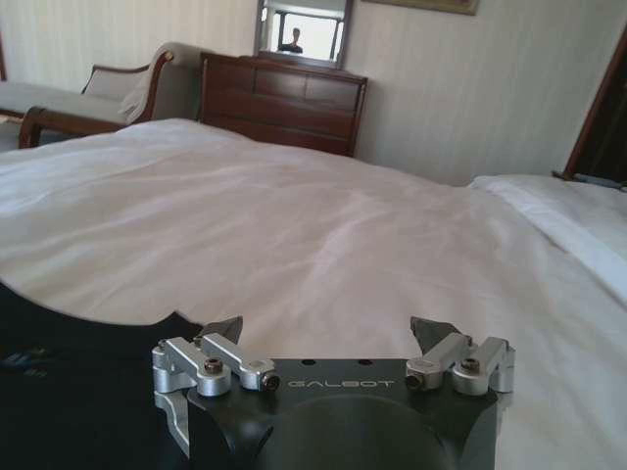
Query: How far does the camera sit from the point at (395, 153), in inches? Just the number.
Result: 117.1
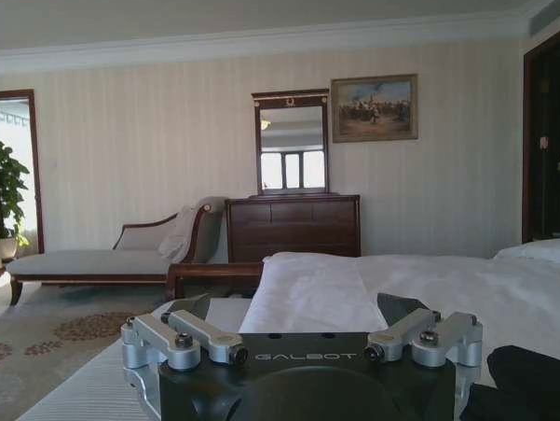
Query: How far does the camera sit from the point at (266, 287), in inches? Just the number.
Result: 45.8
